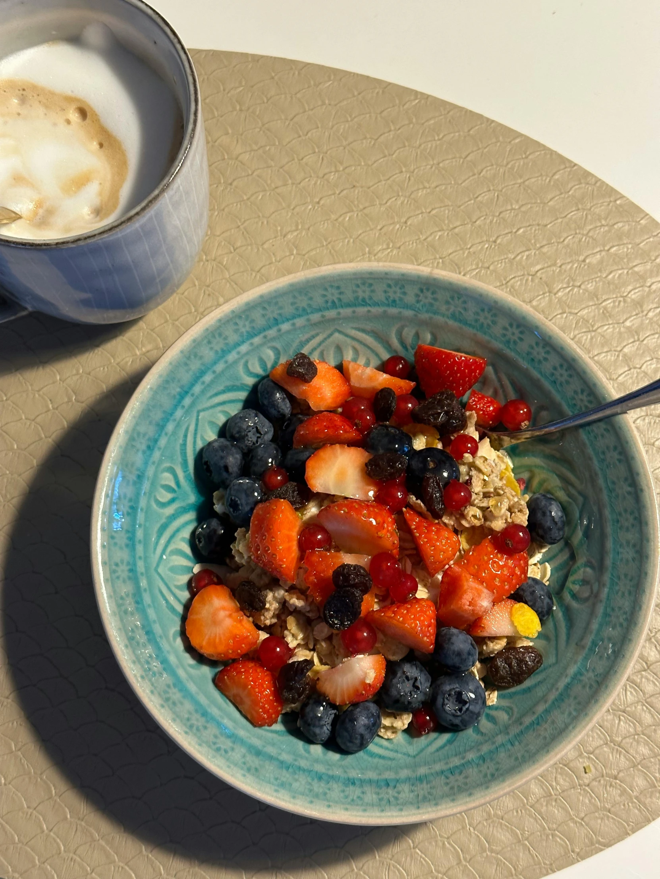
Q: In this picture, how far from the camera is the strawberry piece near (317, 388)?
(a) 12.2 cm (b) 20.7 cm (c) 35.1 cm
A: c
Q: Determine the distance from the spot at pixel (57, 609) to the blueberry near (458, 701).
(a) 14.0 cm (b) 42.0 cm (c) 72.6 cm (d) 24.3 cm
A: a
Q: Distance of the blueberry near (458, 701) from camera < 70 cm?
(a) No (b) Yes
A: b
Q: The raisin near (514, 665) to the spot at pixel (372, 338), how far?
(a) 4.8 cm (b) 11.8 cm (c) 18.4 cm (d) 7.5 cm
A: b
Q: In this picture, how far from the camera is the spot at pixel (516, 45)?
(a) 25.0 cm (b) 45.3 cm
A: b
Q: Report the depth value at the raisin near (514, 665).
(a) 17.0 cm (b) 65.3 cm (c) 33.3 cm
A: c
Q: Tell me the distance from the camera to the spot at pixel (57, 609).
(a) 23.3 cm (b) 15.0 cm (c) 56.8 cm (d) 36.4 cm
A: d
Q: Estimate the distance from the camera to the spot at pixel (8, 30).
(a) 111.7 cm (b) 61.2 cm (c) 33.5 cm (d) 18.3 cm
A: c
